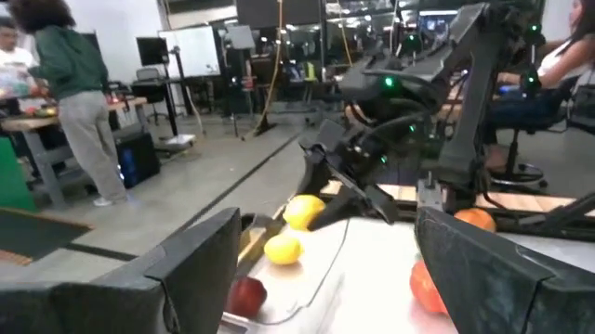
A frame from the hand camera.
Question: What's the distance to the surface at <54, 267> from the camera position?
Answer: roughly 1.99 meters

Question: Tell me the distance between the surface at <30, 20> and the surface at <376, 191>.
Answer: roughly 2.67 meters

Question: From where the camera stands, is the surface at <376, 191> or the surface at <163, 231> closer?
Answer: the surface at <376, 191>

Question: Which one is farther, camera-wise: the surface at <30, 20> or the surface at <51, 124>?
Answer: the surface at <51, 124>

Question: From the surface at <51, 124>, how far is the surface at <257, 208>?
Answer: roughly 2.05 meters

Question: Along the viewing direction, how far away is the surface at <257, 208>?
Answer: roughly 2.56 meters

